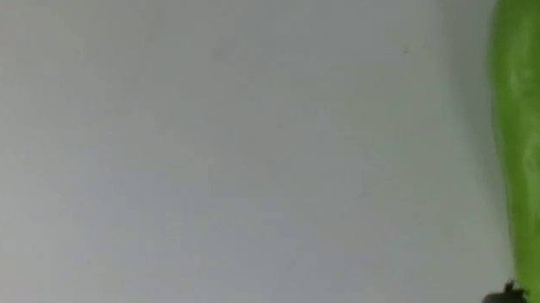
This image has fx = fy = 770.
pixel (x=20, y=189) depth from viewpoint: 23cm
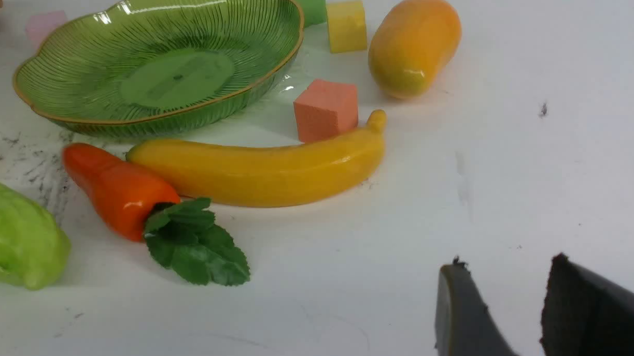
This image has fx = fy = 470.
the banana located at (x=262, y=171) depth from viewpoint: 29cm
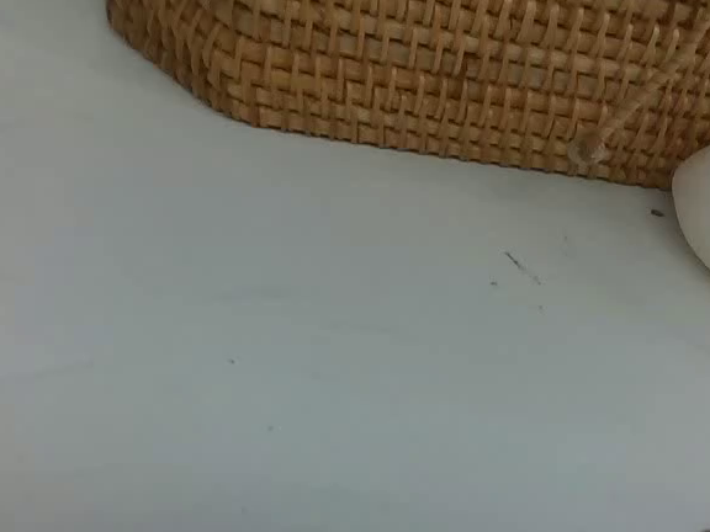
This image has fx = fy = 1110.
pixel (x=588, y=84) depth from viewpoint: 32cm
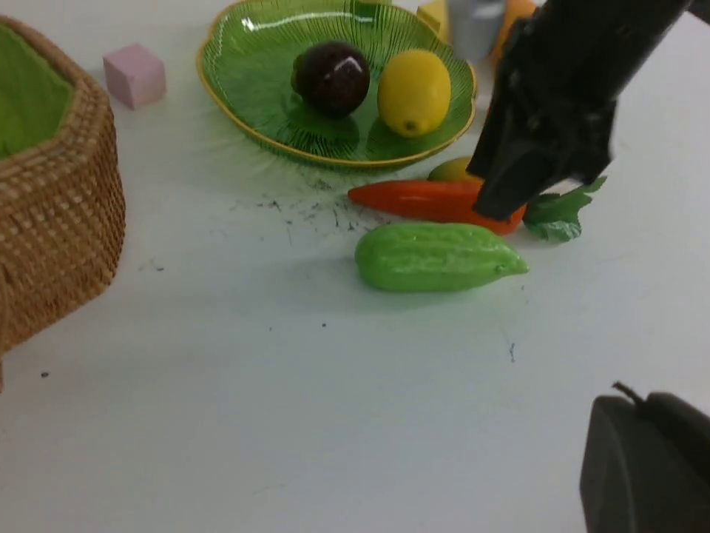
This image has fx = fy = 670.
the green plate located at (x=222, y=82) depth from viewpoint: 59cm
